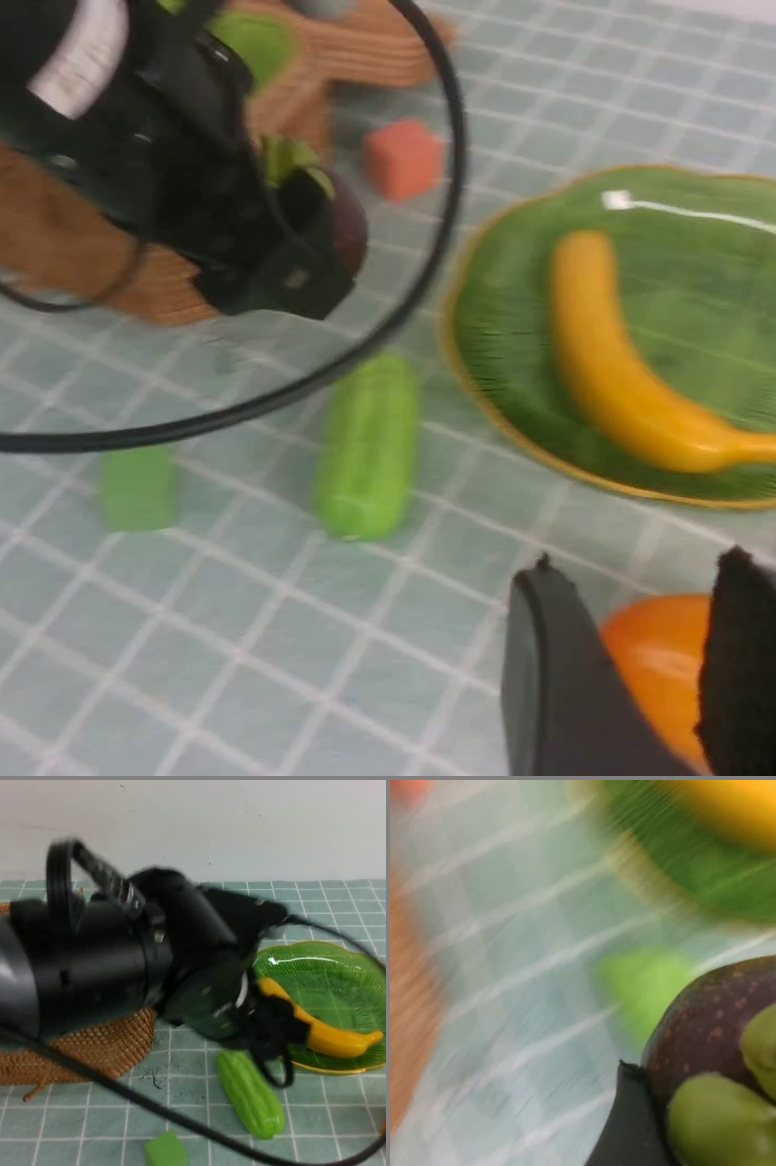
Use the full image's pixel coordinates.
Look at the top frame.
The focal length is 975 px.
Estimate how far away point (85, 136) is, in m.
0.295
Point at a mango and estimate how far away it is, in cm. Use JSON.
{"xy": [658, 656], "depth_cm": 38.9}
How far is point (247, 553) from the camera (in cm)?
50.4
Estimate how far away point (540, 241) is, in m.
0.602
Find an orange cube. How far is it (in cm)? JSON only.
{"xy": [405, 155], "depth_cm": 65.5}
